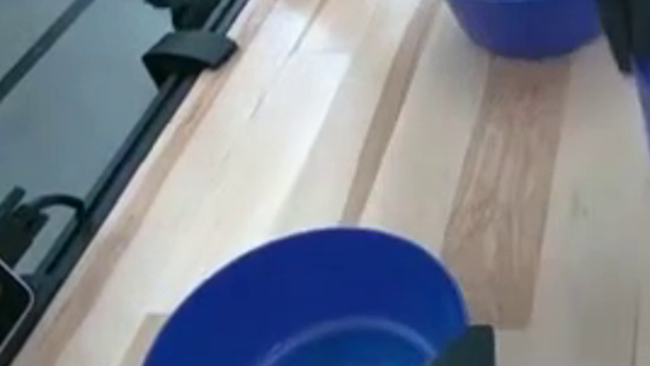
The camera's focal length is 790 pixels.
depth reading for point (384, 81): 455mm.
depth reading for point (163, 340): 303mm.
depth reading for point (64, 88): 2179mm.
depth reading for point (69, 61): 2270mm.
depth reading for point (117, 115): 2017mm.
depth reading for point (471, 69): 439mm.
camera-to-point (578, 258) distance: 322mm.
dist point (69, 61) to point (578, 258): 2117mm.
